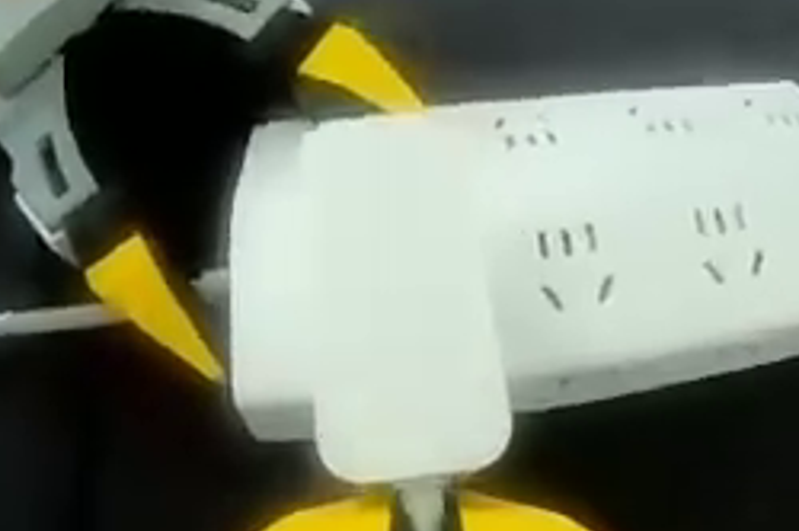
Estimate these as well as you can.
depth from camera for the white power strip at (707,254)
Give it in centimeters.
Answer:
16.9 cm
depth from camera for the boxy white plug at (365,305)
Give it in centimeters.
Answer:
11.0 cm
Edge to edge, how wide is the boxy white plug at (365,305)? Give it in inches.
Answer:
1.2 in
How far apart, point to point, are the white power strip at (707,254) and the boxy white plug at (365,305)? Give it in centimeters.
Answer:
10.3 cm
